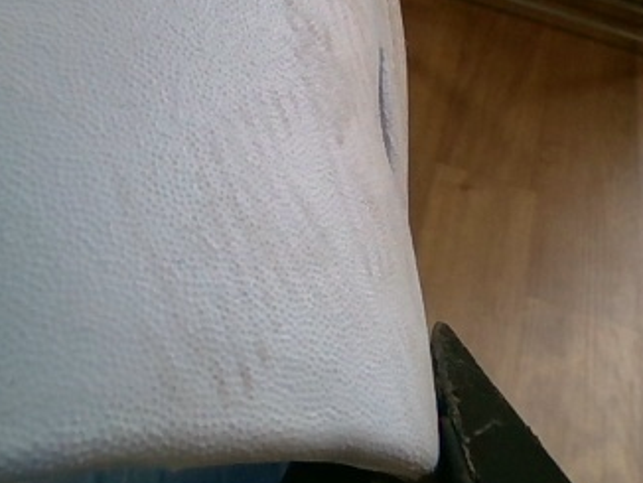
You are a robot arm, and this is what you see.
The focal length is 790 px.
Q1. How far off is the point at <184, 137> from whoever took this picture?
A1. 63 mm

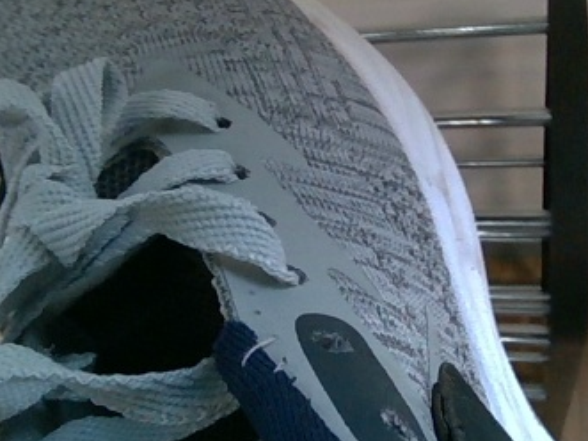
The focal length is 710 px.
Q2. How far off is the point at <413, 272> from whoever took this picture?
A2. 110 mm

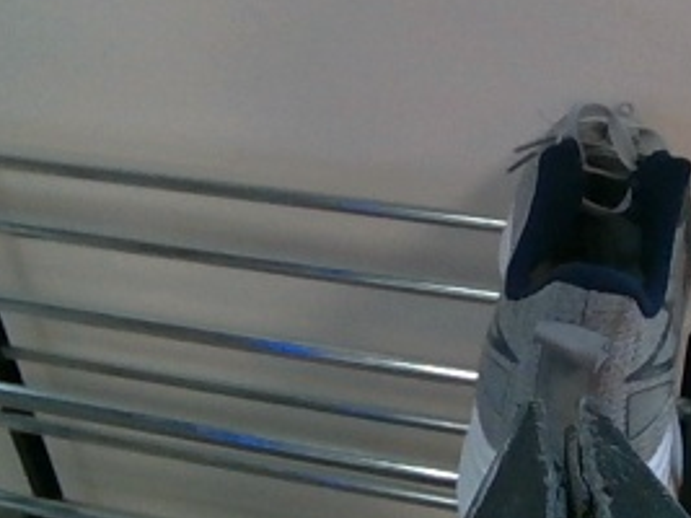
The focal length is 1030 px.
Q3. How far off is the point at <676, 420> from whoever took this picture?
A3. 407 mm

